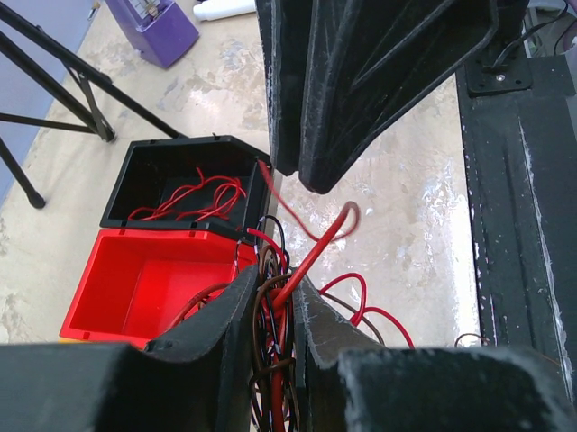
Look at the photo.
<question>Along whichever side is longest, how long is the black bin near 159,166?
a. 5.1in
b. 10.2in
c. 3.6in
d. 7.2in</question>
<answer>d</answer>
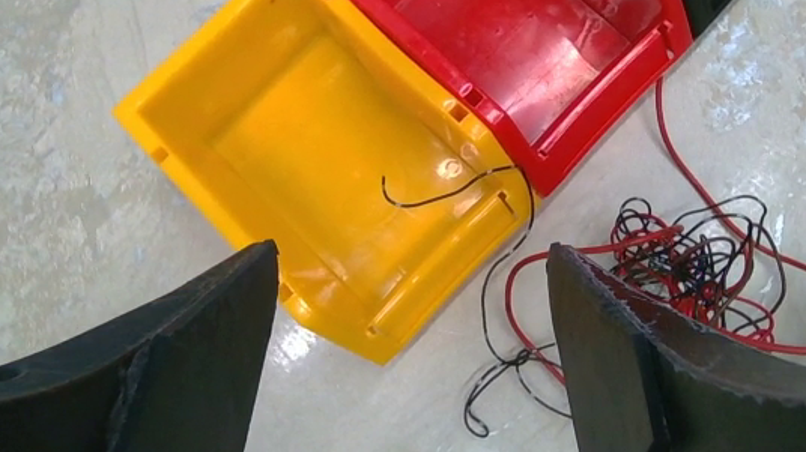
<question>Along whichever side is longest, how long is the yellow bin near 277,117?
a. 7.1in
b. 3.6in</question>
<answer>a</answer>
